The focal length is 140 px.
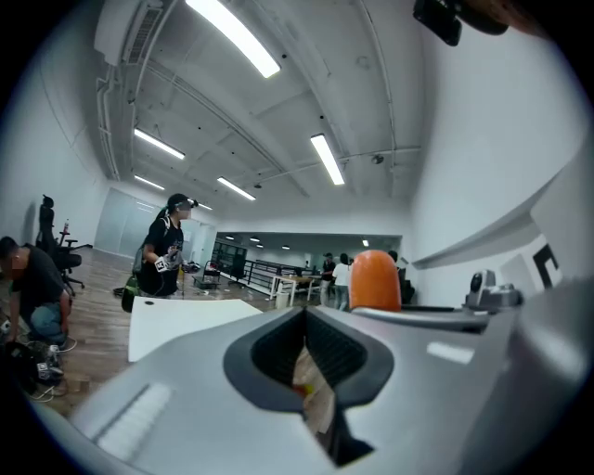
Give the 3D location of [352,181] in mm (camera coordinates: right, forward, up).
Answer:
(1250, 3088, 1336)

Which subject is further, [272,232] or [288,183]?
[272,232]

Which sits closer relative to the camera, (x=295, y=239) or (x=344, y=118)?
(x=344, y=118)

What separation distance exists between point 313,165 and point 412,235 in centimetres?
239.1

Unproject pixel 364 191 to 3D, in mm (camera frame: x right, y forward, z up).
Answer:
(1664, 3327, 1183)

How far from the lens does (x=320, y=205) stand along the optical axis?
3883mm

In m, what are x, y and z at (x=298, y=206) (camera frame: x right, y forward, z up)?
(-0.037, 4.257, 0.959)

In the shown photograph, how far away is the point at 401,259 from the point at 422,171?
1.853 meters

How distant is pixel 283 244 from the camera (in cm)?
550.2

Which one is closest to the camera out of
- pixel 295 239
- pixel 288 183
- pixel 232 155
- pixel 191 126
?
pixel 191 126

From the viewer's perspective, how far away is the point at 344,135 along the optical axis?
195.2cm

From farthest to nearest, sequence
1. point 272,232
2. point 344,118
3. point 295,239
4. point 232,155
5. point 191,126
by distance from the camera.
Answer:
point 295,239 > point 272,232 > point 232,155 > point 191,126 > point 344,118

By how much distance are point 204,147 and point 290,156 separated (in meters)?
2.186

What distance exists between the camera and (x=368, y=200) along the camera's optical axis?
3.251 m

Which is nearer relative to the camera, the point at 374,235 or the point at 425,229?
the point at 425,229

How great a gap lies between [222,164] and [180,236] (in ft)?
10.692

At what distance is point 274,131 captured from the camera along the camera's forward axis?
7.000ft

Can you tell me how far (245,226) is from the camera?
5231 millimetres

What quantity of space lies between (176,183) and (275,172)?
398.0cm

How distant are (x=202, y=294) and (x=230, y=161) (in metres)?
3.380

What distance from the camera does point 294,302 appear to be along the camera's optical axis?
3631 mm

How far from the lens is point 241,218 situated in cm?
543.9

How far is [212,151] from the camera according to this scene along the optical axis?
9.309 feet
